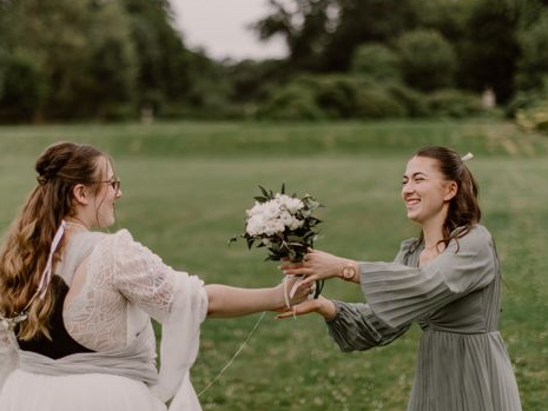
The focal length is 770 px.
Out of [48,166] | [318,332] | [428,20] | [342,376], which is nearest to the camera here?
[48,166]

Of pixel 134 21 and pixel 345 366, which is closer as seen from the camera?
pixel 345 366

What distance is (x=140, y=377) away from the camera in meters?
3.31

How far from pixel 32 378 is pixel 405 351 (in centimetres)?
656

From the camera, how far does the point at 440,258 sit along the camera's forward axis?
343 cm

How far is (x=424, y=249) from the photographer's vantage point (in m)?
3.86

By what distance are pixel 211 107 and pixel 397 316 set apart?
70980mm

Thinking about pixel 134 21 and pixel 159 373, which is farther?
pixel 134 21

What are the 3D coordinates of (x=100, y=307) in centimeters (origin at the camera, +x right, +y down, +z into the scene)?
(-70, 41, 310)

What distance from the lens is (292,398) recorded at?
7739 mm

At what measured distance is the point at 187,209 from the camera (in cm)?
2081

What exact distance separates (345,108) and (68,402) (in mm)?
46002

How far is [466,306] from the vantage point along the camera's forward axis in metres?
3.52

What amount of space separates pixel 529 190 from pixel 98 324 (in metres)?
19.1

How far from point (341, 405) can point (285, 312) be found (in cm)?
408

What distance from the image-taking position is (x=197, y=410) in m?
3.18

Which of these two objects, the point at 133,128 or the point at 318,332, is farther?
the point at 133,128

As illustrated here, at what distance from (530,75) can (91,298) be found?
38.2 feet

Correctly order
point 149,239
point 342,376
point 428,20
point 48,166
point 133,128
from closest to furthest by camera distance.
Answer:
point 48,166
point 342,376
point 149,239
point 133,128
point 428,20

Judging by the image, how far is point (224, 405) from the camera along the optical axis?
7.56 metres

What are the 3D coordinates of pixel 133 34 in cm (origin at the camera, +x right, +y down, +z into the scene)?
(-1393, -1696, 7669)

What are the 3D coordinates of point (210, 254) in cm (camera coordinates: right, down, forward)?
(-123, 95, 1482)

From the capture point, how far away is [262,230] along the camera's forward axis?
11.8 feet
